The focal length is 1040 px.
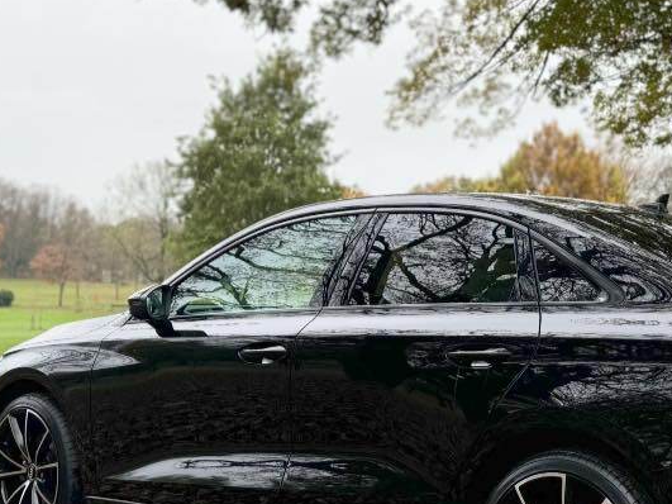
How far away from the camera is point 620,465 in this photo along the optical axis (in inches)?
121

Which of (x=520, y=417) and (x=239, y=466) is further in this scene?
(x=239, y=466)

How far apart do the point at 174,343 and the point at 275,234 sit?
633 mm

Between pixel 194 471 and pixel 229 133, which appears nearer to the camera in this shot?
pixel 194 471

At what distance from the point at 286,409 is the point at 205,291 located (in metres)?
0.87

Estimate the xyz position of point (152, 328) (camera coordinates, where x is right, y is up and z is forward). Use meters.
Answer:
(-0.79, -0.34, 4.79)

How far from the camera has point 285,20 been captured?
12899mm

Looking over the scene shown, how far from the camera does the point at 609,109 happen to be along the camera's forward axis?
13.9 metres

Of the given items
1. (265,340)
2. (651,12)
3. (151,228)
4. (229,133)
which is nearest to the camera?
(265,340)

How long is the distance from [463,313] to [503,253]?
263 mm

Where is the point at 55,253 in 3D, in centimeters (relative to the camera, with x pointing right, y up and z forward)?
(-1509, -17, 6096)

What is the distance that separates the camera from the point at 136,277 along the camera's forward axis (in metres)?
57.4

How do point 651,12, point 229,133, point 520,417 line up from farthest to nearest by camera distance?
point 229,133 > point 651,12 > point 520,417

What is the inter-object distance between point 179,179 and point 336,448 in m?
36.0

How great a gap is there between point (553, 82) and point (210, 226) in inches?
987

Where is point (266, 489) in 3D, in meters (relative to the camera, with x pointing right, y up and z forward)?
(-0.26, -0.91, 4.08)

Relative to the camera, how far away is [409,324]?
3.73 meters

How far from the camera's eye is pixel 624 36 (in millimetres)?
12554

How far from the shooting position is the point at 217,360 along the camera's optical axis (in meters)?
4.38

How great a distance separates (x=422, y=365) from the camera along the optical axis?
3.60m

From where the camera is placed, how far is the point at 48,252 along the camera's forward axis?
61586 millimetres

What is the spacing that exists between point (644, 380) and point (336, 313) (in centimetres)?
137
